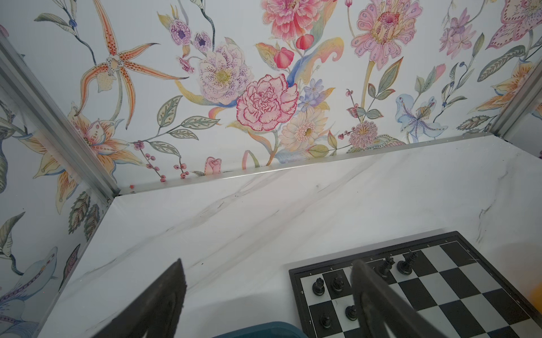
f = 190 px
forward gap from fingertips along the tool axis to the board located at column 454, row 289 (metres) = 0.11
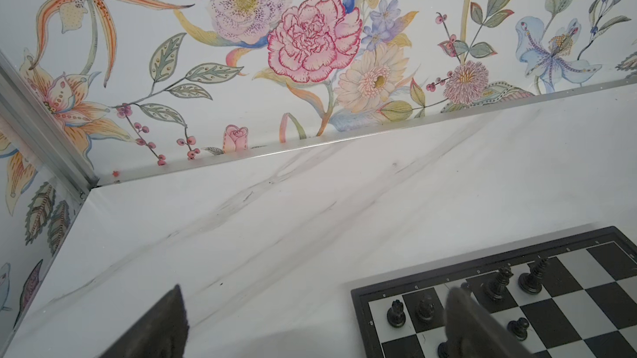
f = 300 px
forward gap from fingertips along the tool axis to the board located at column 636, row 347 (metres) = 0.09
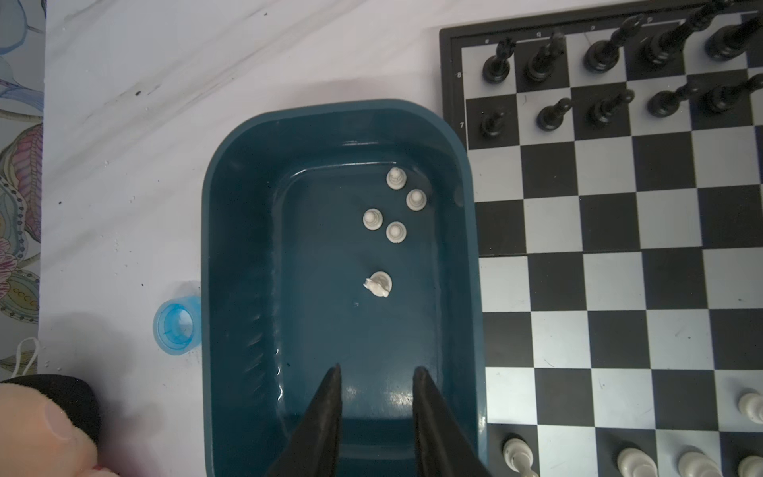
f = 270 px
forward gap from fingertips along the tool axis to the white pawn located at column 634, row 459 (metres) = 0.03
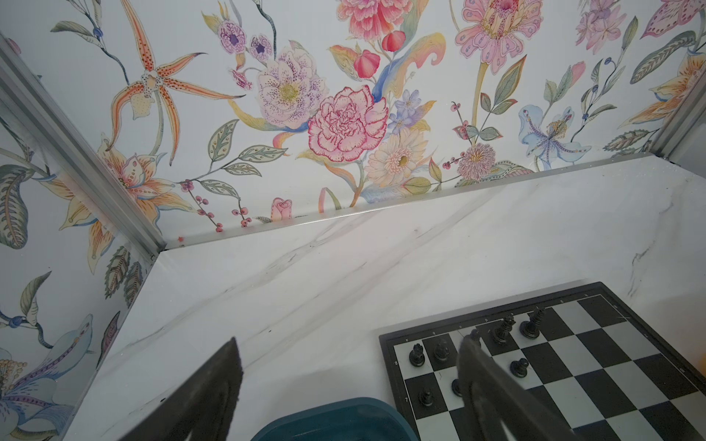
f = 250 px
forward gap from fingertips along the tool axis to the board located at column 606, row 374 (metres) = 0.10
